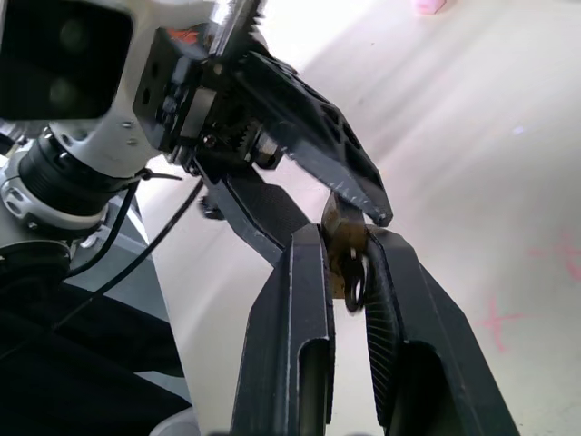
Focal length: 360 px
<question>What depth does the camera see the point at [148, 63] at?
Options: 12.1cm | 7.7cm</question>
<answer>12.1cm</answer>
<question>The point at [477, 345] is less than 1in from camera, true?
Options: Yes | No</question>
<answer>No</answer>
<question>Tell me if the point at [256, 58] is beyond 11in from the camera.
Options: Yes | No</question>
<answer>No</answer>
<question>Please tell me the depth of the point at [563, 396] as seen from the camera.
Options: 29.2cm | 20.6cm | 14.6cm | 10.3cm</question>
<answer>14.6cm</answer>
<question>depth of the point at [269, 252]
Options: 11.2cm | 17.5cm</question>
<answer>11.2cm</answer>
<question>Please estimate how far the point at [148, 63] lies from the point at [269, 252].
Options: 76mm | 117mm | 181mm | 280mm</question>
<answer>76mm</answer>
